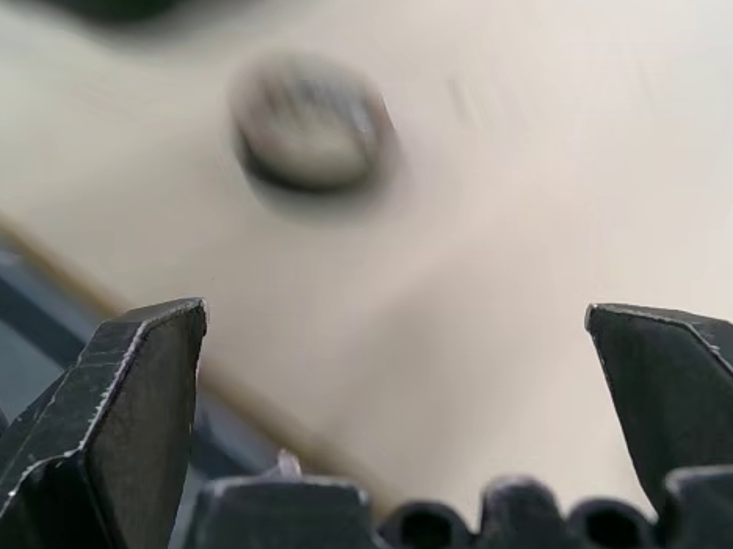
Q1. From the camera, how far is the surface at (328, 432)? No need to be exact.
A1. 15 centimetres

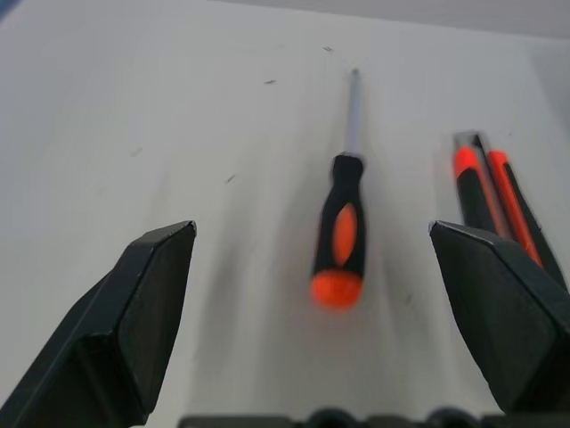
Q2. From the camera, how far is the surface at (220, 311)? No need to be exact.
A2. 13 centimetres

